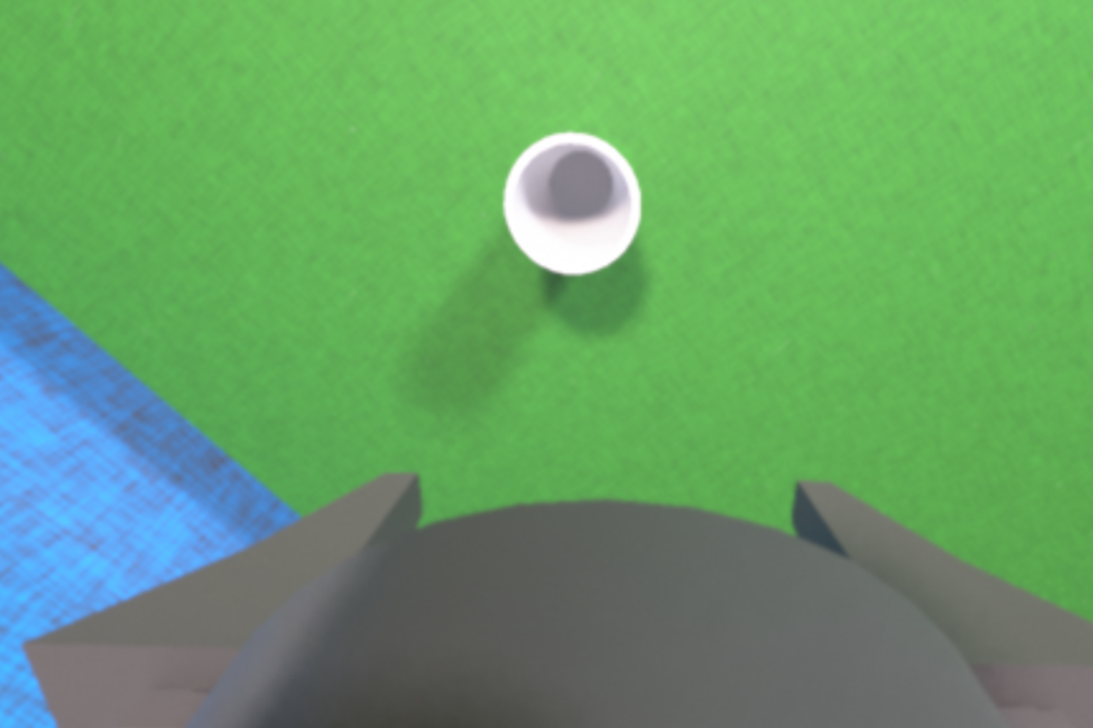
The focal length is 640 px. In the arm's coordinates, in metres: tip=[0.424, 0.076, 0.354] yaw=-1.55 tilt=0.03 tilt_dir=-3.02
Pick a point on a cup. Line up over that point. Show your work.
Cup: at (573, 203)
Going straight down, the gripper lands at: (610, 230)
Offset right in the picture ≈ -0.026 m
Offset up in the picture ≈ 0.007 m
Picture right, in the arm's axes = (cos(yaw), sin(yaw)) = (cos(-1.55), sin(-1.55)) = (0.021, -1.000)
Picture up, in the arm's axes = (-sin(yaw), cos(yaw)) = (1.000, 0.021)
Move = offset right × picture right + offset up × picture up = -0.026 × (0.021, -1.000) + 0.007 × (1.000, 0.021) = (0.006, 0.026) m
Goal = tip + move = (0.424, 0.076) + (0.006, 0.026) = (0.430, 0.102) m
Length of the move = √(0.006² + 0.026²) = 0.027 m
Already lined up (within 0.02 m)? 0.027 ≥ 0.02, so no
